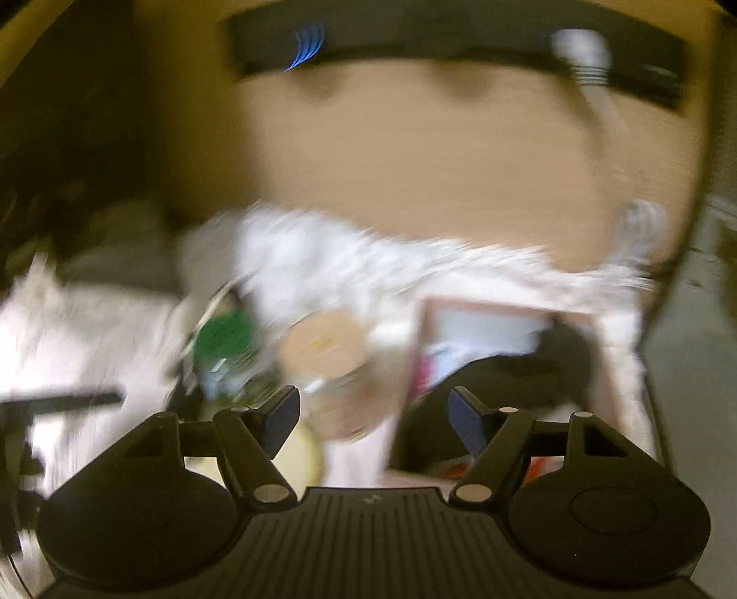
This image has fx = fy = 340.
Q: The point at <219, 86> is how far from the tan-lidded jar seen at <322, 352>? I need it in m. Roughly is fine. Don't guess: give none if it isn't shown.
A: 0.33 meters
